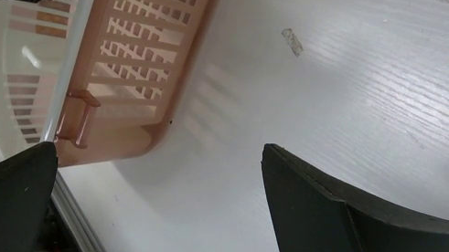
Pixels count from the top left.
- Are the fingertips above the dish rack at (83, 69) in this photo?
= no
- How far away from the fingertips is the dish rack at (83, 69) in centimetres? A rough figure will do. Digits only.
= 19
